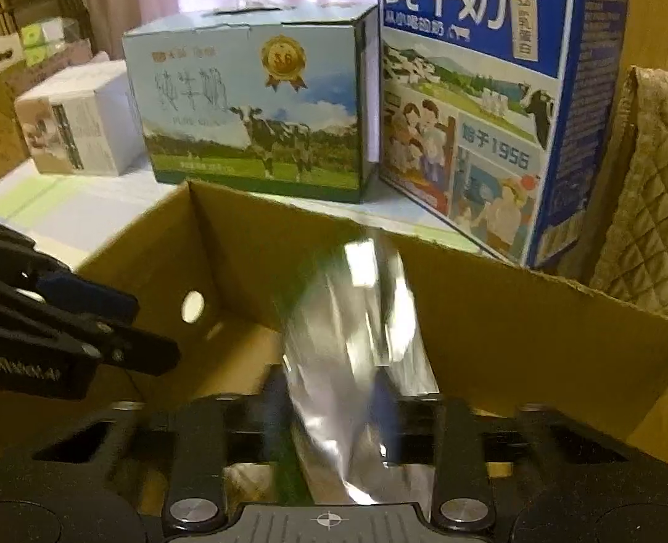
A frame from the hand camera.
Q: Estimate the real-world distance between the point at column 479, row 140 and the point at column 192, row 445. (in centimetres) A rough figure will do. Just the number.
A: 37
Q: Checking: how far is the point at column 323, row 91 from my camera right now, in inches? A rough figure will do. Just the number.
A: 17
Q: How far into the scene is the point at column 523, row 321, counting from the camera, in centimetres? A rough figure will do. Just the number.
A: 24
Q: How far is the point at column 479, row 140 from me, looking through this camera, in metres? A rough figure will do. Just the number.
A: 0.38
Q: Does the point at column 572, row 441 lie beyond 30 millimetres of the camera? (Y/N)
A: Y
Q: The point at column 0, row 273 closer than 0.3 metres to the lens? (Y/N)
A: Y
